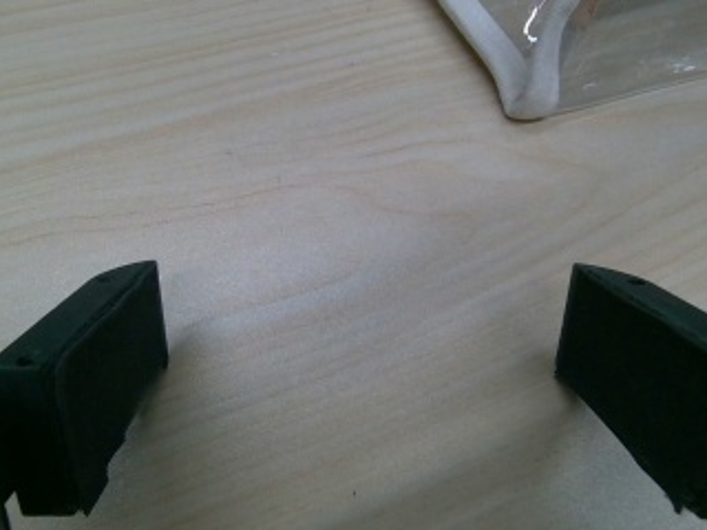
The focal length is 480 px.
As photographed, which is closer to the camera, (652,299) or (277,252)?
(652,299)

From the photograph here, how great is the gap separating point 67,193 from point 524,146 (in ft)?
0.393

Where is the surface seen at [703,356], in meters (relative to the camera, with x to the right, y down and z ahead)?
(0.045, 0.012, 0.065)

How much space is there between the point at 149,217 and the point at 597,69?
135 mm

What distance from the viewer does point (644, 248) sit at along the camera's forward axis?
119 millimetres

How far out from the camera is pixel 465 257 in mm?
114

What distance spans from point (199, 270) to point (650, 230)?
0.109 metres

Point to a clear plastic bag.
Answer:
(562, 56)

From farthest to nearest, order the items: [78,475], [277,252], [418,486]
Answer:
1. [277,252]
2. [418,486]
3. [78,475]

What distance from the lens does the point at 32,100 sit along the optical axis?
129mm

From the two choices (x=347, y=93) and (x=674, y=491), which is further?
(x=347, y=93)

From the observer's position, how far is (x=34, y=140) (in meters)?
0.122

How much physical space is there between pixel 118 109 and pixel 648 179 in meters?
0.144

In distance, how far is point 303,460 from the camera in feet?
0.299

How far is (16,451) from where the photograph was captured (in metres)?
0.058

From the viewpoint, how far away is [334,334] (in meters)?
0.103

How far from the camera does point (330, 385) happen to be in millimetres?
98

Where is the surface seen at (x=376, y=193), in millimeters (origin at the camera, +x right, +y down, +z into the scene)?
(6, -18, 121)
